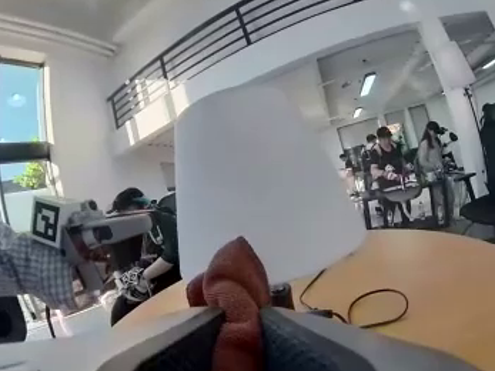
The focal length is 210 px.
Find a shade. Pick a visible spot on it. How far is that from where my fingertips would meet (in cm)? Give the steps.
Where the fingertips would meet: at (231, 305), depth ≈ 10.7 cm
Shade: at (256, 180), depth ≈ 16.6 cm
Ahead = object depth − fingertip depth = 16.6 − 10.7 = 5.9 cm
Right of the fingertips ≈ 1.6 cm
Down from the fingertips ≈ -7.1 cm
Total distance = √(ahead² + right² + down²) = √(5.9² + 1.6² + (-7.1)²) = 9.4 cm
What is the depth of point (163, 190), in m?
4.673
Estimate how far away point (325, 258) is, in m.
0.155
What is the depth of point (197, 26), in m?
2.680
